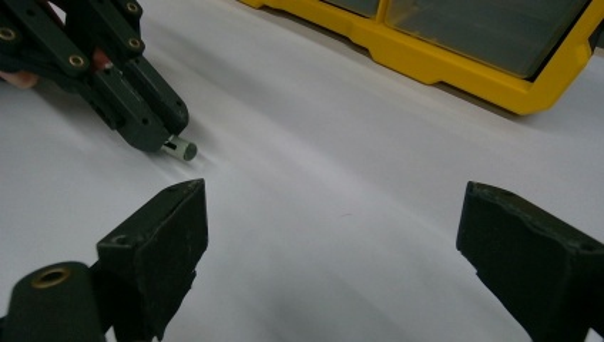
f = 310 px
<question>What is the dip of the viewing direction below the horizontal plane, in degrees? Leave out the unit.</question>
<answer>49</answer>
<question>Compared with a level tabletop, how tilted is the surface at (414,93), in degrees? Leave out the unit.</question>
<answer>0</answer>
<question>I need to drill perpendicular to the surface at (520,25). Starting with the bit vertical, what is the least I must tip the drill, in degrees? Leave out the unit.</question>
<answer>89</answer>
